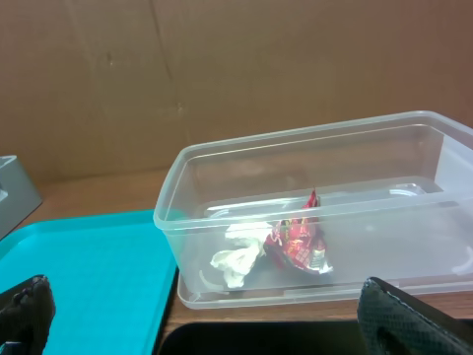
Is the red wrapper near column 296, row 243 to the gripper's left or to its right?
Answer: The answer is right.
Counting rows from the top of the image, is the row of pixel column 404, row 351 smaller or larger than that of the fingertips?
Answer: The row number is larger for pixel column 404, row 351.
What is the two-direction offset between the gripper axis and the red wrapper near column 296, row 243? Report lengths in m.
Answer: It's 0.079 m to the right and 0.098 m down in the gripper's frame.
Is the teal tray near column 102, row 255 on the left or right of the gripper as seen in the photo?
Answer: That's left.
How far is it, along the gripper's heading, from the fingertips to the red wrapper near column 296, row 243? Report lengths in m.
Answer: 0.158 m or so.
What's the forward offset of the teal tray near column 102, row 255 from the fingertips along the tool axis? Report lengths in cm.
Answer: Looks like 27.5 cm.
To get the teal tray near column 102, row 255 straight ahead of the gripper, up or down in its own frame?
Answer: To aim directly at the teal tray near column 102, row 255, the end effector must shift, in its own frame, down.
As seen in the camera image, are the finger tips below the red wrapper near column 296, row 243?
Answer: Yes.
